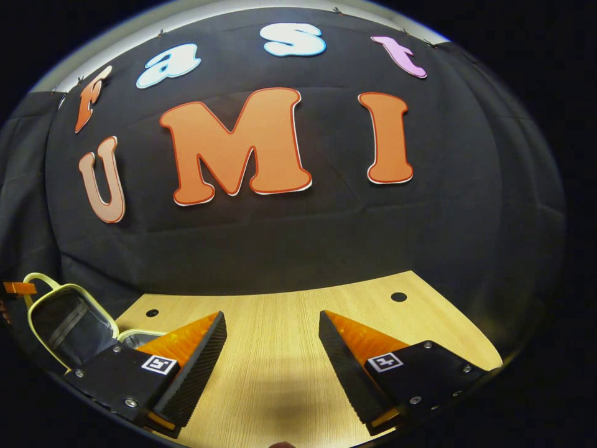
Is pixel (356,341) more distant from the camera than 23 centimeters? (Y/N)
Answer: N
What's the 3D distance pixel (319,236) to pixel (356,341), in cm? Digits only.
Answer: 48.3
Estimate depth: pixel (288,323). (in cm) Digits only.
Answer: 55.2
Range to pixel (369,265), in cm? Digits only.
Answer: 63.7
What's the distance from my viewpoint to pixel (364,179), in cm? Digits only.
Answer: 50.9
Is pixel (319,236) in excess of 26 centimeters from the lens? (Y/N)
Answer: Y
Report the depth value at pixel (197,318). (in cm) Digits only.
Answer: 57.6
